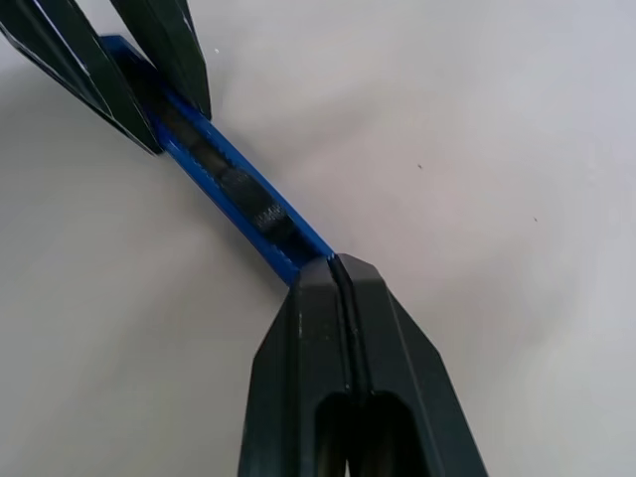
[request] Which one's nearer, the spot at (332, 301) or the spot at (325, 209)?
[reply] The spot at (332, 301) is the nearer one.
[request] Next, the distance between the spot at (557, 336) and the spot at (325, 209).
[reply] Straight line: 7.8 cm.
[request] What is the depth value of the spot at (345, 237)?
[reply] Somewhere near 11.9 cm.
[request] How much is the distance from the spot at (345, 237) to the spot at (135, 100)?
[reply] My estimate is 7.0 cm.
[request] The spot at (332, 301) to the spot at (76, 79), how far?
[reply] The distance is about 8.5 cm.
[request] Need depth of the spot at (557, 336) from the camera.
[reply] Depth: 11.3 cm.
